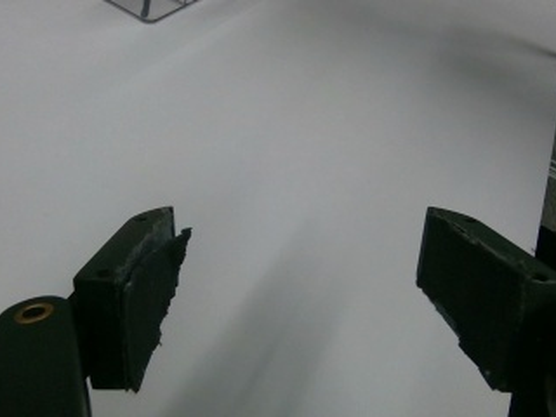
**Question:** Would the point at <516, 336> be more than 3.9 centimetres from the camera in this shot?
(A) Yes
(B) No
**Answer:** A

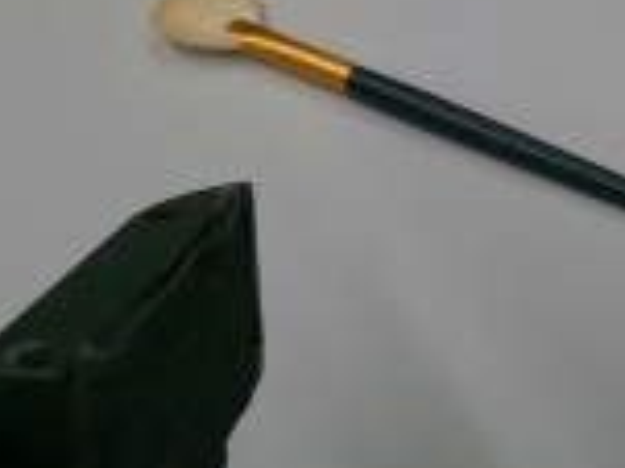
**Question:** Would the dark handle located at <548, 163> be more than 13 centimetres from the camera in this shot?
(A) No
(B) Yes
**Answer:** B

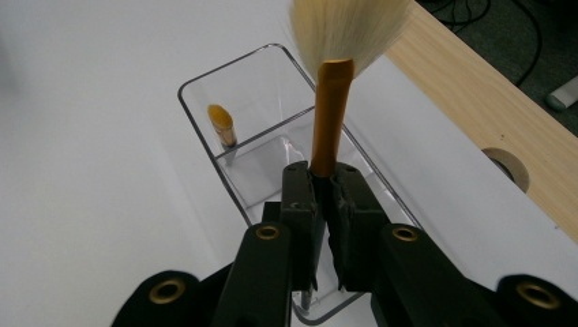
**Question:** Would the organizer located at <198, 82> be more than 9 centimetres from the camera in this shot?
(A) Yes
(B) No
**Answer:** A

